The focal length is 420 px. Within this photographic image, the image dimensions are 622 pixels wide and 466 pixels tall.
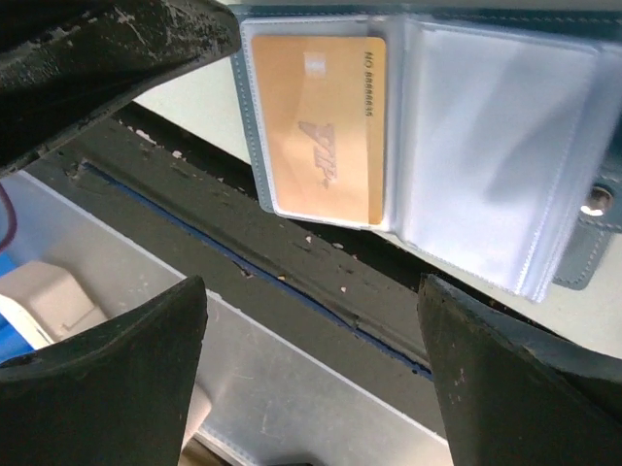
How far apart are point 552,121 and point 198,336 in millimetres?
128

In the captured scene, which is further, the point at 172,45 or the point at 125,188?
the point at 125,188

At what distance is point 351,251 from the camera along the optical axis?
23.1 cm

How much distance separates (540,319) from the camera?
0.196m

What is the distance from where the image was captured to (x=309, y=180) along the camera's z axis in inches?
7.70

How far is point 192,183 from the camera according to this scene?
0.862ft

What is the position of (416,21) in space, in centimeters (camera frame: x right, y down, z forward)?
(3.3, -6.7, 13.1)

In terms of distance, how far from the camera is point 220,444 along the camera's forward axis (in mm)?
612

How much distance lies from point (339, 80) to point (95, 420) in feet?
0.440

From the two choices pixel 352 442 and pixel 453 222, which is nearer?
pixel 453 222

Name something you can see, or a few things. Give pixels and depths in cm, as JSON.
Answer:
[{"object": "plastic sleeves", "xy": [501, 146], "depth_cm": 13.7}, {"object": "black rail", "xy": [287, 262], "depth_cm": 26.4}, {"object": "gold credit card", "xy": [321, 127], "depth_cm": 17.4}]

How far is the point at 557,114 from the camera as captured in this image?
12.0cm

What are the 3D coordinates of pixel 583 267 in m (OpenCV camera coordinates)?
(0.109, 0.014, 0.165)

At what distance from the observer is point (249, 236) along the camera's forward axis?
0.266 metres

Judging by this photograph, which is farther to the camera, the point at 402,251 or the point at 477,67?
the point at 402,251

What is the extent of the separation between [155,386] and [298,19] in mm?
126

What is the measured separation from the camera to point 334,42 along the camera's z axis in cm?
15.1

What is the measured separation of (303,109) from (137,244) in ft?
0.751
